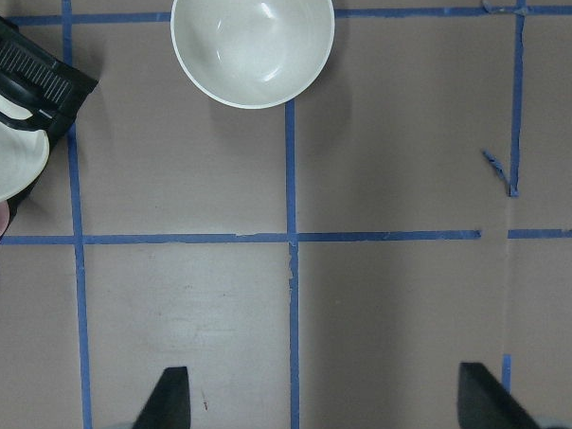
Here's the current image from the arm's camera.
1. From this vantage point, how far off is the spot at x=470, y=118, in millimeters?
473 mm
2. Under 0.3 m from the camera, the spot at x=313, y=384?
no
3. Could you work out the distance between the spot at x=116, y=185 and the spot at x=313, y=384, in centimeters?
31.6 cm
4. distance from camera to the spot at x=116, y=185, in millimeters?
487 mm
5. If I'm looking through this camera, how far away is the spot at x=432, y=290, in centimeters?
49.0 cm
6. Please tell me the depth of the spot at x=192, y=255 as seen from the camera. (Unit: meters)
0.492 m
